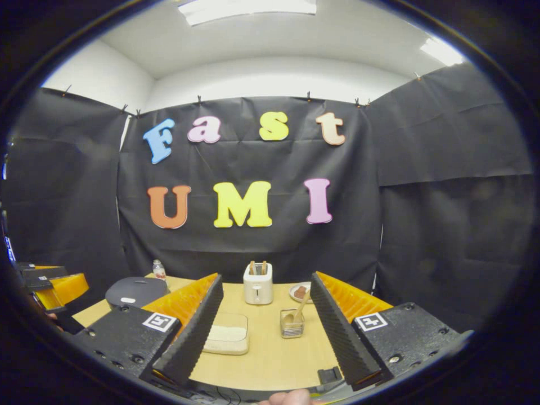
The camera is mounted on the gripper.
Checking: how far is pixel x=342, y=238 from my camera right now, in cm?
108.6 cm
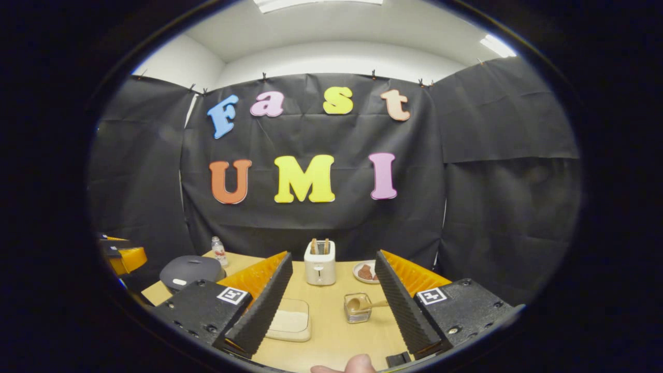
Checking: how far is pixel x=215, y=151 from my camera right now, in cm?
86.3 cm
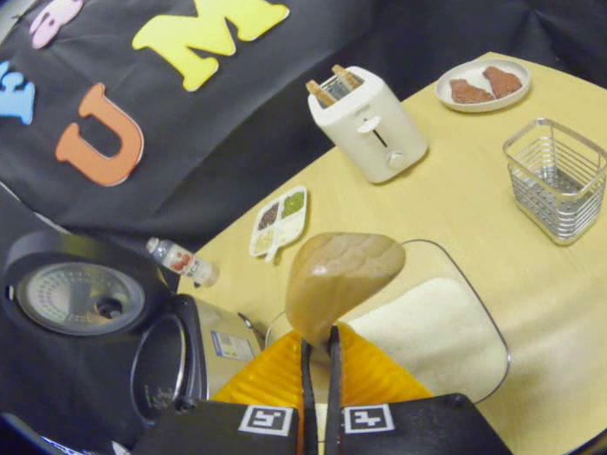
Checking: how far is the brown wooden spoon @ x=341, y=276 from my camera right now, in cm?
8.8 cm
